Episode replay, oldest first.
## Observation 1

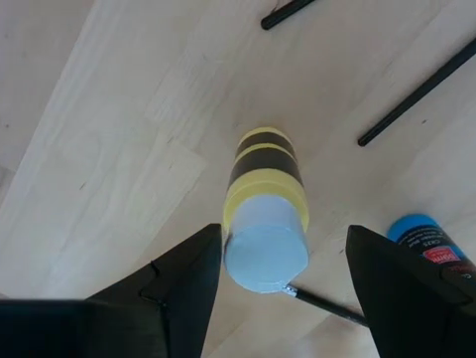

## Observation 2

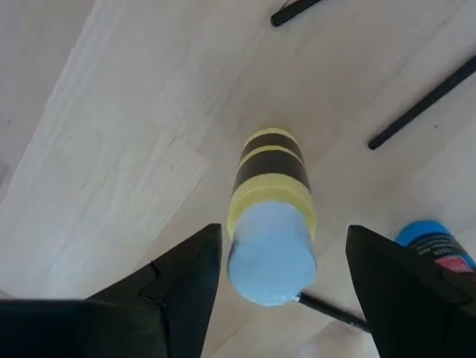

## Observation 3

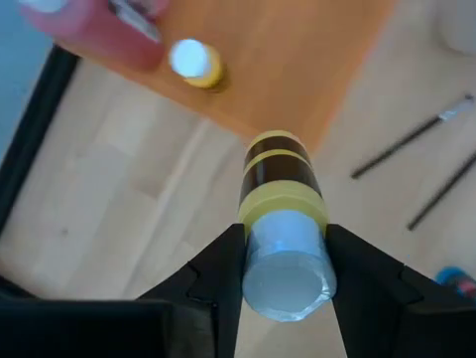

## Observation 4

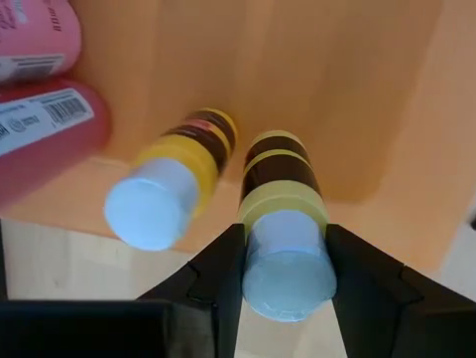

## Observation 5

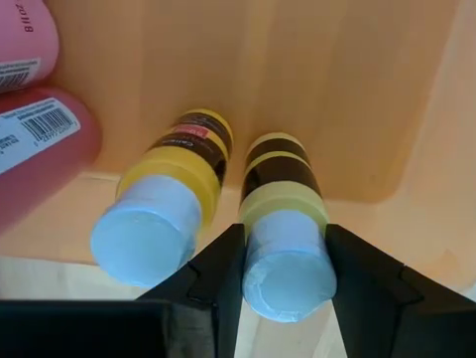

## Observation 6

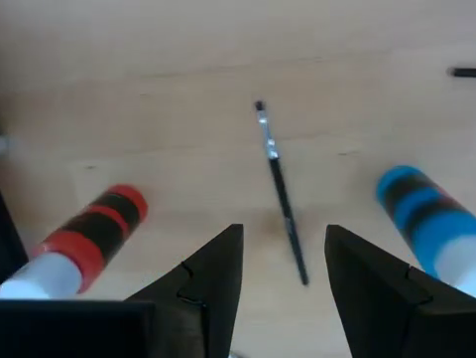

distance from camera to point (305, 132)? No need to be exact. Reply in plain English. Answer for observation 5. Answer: 7 inches.
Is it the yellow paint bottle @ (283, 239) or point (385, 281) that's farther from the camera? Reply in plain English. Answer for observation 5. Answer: The yellow paint bottle @ (283, 239) is the more distant one.
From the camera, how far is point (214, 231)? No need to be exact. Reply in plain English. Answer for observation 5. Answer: Point (214, 231) sits about 8 inches away.
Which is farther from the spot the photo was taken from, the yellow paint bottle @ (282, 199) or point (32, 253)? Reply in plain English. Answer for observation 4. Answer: Point (32, 253) is further.
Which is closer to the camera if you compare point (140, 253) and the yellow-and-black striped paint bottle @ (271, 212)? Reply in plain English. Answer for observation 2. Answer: The yellow-and-black striped paint bottle @ (271, 212) is closer.
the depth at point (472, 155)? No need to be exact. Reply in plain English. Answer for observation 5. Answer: Looks like 7 inches.
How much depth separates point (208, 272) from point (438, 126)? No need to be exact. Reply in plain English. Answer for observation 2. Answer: It's 3 inches deeper.
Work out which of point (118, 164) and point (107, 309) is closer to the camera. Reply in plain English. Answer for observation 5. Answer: It looks like point (107, 309) is nearer.
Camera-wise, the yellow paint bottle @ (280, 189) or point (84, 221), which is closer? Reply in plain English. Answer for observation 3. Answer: The yellow paint bottle @ (280, 189) is closer to the camera.
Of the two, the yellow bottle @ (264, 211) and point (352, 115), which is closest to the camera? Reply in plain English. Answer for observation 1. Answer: The yellow bottle @ (264, 211) is closest.
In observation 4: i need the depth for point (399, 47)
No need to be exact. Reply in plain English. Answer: That's 6 inches.
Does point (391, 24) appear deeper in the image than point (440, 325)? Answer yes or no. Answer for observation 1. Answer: Yes
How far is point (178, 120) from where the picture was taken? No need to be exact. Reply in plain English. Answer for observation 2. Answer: I'd estimate 7 inches.
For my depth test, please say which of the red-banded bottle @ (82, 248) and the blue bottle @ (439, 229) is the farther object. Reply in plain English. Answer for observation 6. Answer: It's the red-banded bottle.
